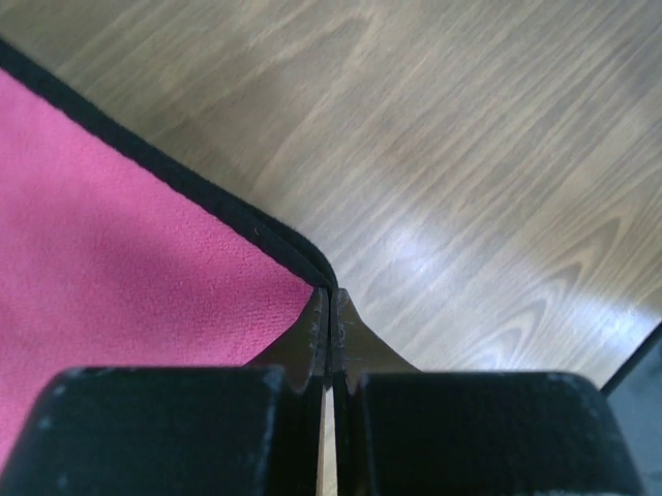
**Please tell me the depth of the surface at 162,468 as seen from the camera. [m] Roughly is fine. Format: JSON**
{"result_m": 0.03}

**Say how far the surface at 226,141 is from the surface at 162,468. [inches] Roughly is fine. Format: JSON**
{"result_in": 6}

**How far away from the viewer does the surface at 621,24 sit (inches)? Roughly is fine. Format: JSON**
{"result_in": 8}

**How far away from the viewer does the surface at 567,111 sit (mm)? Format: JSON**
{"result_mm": 210}

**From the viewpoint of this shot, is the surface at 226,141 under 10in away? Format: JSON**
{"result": true}

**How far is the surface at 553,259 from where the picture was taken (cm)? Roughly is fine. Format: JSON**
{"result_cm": 22}

